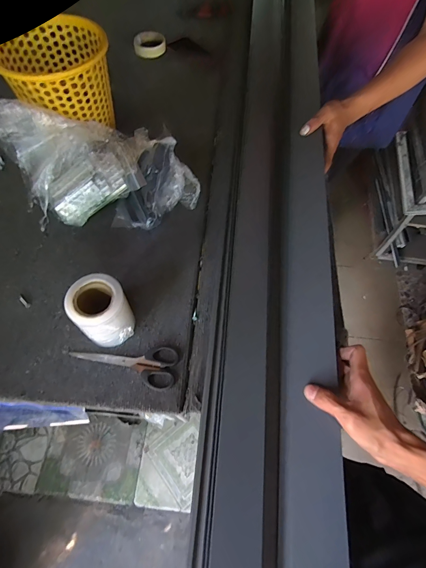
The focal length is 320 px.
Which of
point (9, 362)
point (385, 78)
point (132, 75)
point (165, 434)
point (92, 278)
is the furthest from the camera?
point (165, 434)

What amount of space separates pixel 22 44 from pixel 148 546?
1.56m

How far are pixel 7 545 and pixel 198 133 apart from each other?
5.256ft

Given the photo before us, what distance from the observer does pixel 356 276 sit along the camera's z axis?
5.670ft

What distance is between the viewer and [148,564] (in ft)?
3.85

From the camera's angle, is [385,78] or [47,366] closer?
[47,366]

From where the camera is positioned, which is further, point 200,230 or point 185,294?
point 200,230

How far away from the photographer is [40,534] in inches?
48.93

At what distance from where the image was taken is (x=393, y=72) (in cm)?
69.4

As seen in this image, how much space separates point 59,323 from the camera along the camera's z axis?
0.53 meters

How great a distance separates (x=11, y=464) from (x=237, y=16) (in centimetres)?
181.7

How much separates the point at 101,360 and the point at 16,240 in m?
0.30

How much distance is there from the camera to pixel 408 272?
174.7cm

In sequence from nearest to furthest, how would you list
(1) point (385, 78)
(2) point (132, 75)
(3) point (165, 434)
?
1. (1) point (385, 78)
2. (2) point (132, 75)
3. (3) point (165, 434)

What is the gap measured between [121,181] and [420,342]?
4.735 feet

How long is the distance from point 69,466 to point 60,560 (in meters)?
0.31

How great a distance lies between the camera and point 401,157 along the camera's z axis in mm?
1428

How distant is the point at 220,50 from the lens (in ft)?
2.83

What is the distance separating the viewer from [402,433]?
35.3 centimetres

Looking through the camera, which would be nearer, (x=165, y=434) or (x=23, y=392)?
(x=23, y=392)

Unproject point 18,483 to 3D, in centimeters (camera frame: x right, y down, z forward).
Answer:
(-79.0, 80.8, 129.1)

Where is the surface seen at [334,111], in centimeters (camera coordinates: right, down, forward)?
(23.2, -33.0, 61.0)

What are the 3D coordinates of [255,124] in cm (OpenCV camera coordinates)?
(8.4, -31.4, 62.6)
